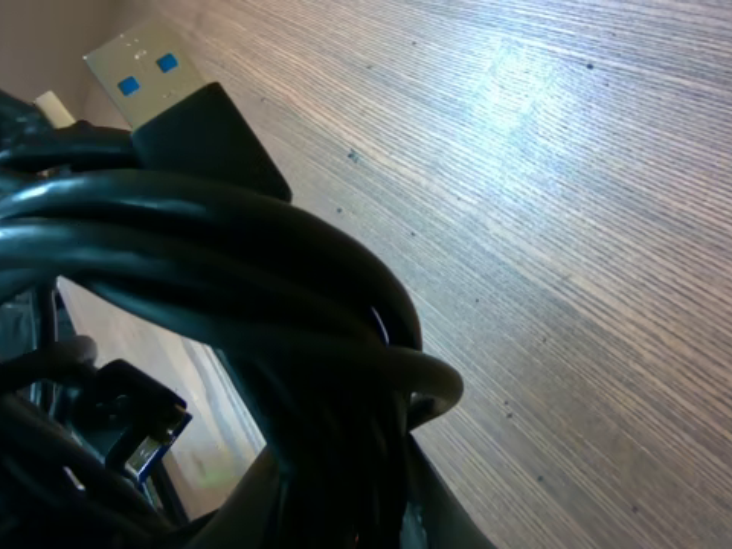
How far is the spot at (x=584, y=482) from where the picture was taken?
230 mm

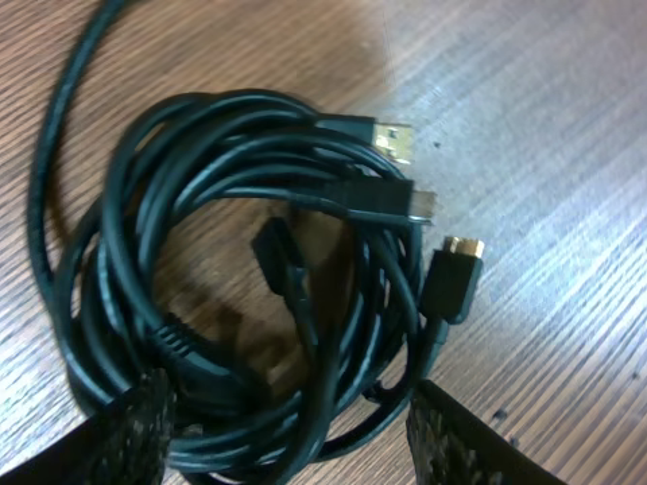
How far is the spot at (x=80, y=121) from where the picture was taken?
134 mm

